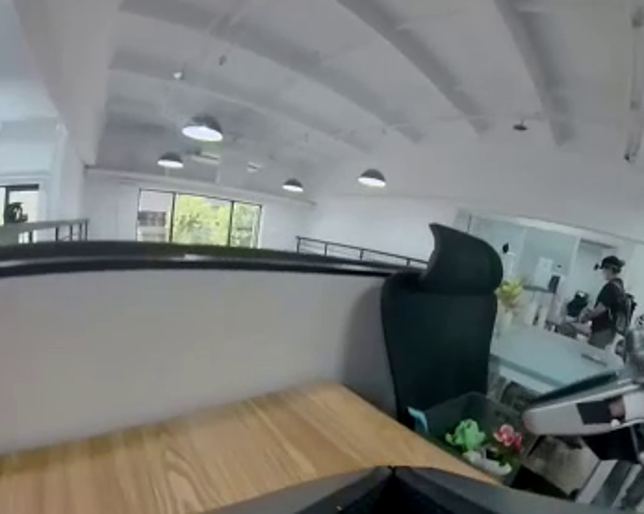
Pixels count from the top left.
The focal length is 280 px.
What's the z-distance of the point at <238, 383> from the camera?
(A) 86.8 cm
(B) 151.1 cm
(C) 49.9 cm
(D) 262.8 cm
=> (C) 49.9 cm
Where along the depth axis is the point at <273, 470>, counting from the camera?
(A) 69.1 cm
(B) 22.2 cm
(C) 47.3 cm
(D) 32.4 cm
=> (D) 32.4 cm
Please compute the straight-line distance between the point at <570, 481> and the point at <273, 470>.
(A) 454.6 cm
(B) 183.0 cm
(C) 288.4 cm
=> (B) 183.0 cm
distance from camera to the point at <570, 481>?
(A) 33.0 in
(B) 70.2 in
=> (A) 33.0 in
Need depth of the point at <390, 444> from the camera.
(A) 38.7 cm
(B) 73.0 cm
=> (A) 38.7 cm
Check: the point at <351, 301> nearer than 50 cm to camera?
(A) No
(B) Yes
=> (A) No
